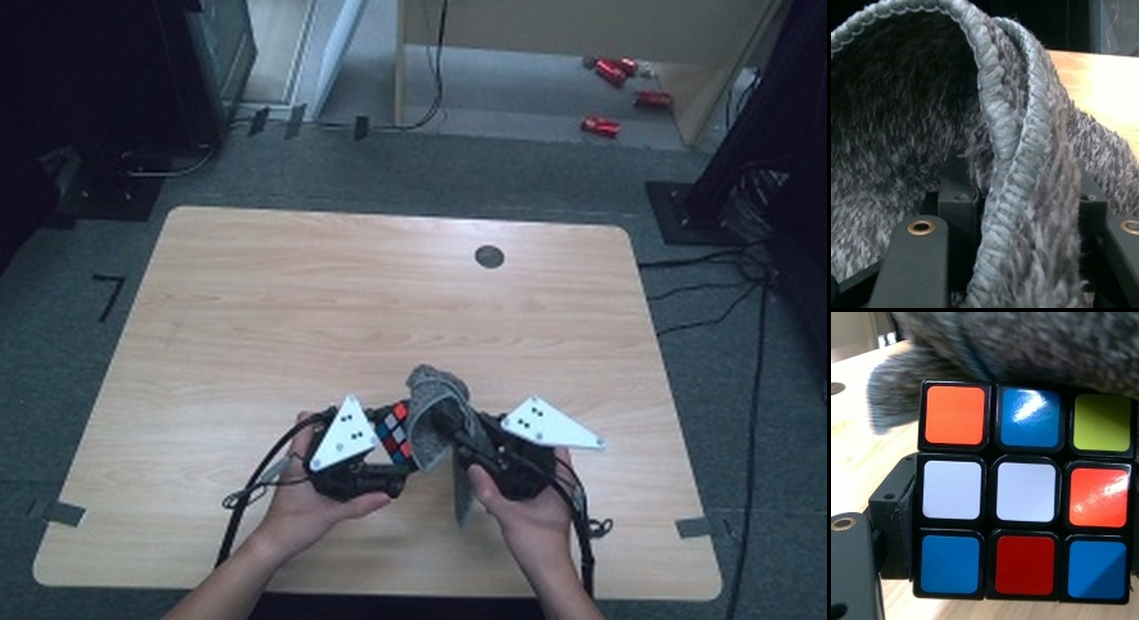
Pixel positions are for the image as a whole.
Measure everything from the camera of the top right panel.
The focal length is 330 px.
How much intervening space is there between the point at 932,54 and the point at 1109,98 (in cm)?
33.4

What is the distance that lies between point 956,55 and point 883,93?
0.029 m

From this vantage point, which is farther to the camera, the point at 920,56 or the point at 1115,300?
the point at 920,56

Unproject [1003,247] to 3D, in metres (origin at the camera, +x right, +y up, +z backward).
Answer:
(0.003, -0.017, -0.061)

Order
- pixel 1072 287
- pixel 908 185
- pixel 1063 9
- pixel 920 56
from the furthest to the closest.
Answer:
pixel 1063 9
pixel 908 185
pixel 920 56
pixel 1072 287

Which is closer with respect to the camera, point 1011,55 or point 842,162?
point 1011,55

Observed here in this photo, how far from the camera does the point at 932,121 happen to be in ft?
0.428

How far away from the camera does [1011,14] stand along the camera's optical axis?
1.402 meters

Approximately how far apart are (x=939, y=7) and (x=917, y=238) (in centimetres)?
6.2

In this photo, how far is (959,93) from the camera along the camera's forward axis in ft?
0.414

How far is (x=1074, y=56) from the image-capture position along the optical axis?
52.6 cm

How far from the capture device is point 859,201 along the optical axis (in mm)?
129

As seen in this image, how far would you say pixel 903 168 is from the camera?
5.36 inches

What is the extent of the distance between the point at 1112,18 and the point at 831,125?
1.813 metres

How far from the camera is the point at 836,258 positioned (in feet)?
0.365

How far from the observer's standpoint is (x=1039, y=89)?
0.075m

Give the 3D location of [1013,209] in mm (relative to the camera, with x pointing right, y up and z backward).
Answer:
(5, -11, -64)
